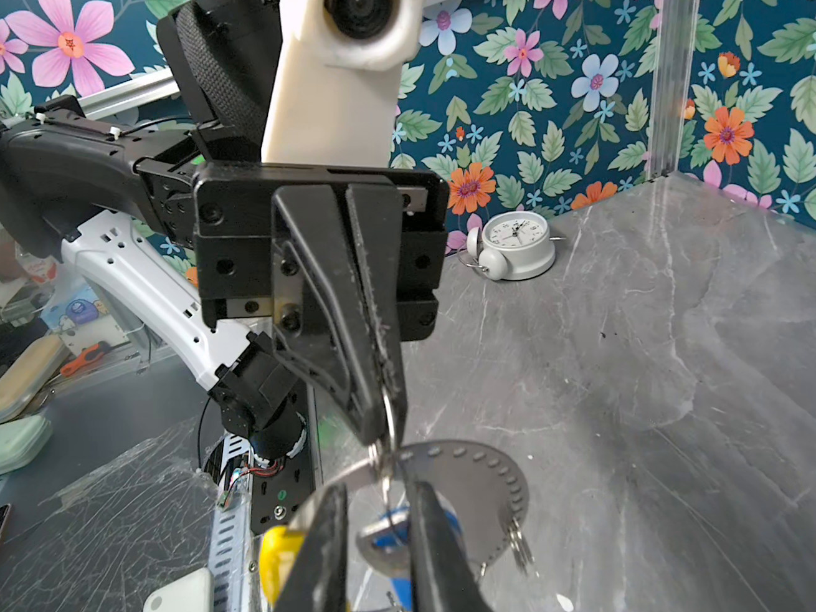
Prompt: Tell the distance of the fingers tips to the blue tag seen at column 386, row 540. I need it in cm. Tell me briefly.
Response: 2.1 centimeters, roughly.

